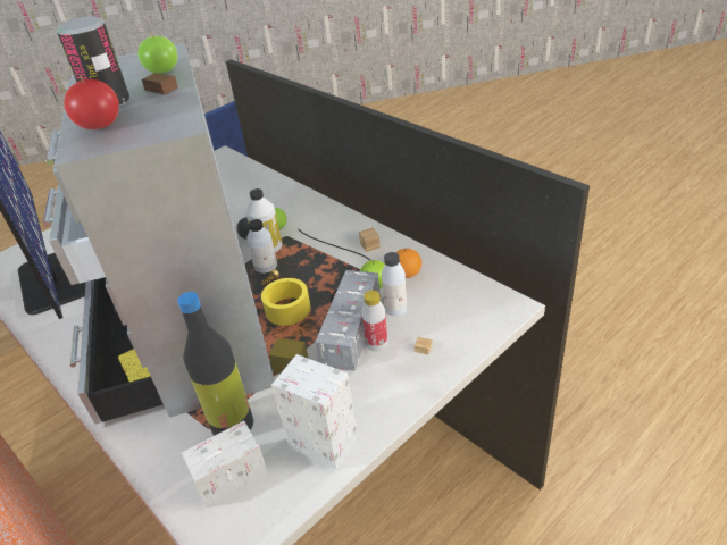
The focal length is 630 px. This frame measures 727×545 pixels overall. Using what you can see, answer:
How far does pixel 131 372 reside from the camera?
1.184 meters

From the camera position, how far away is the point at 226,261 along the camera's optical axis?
993 mm

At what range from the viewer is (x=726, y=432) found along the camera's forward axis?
1889mm

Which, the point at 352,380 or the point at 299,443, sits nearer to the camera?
the point at 299,443

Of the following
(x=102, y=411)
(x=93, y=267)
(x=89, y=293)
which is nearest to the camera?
(x=93, y=267)

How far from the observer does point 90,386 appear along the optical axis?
3.669 feet

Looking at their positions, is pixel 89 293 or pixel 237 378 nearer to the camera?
pixel 237 378

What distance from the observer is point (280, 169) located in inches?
77.46

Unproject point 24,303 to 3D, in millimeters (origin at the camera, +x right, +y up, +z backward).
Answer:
(-773, -71, -1441)

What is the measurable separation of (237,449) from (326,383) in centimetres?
18.2

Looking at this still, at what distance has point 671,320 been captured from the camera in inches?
89.06

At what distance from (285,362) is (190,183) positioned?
42.5 centimetres

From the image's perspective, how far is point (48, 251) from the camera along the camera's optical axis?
1616 mm

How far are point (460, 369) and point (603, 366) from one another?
114.5cm

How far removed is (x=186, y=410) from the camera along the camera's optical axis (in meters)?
1.158

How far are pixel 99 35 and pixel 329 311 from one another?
0.618 meters

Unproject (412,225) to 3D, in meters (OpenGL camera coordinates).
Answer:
(0.126, 0.120, -1.611)
